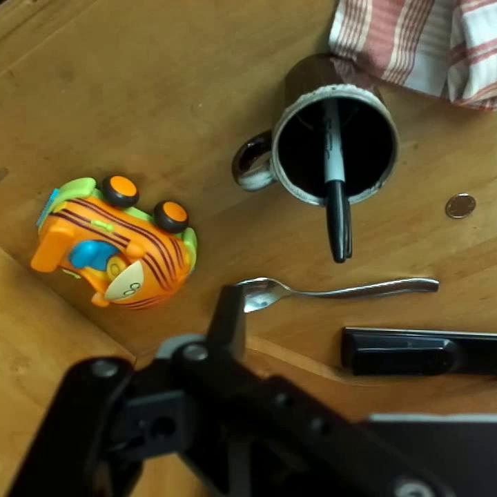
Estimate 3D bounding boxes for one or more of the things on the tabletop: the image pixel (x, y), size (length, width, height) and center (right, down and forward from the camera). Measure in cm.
- brown ceramic mug: [291, 154], [9.3, 7.4, 8.7], [4.1, -8.4, 32.4] cm
- orange toy car: [132, 258], [11.3, 8.4, 6.7], [-10.1, -0.6, 40.4] cm

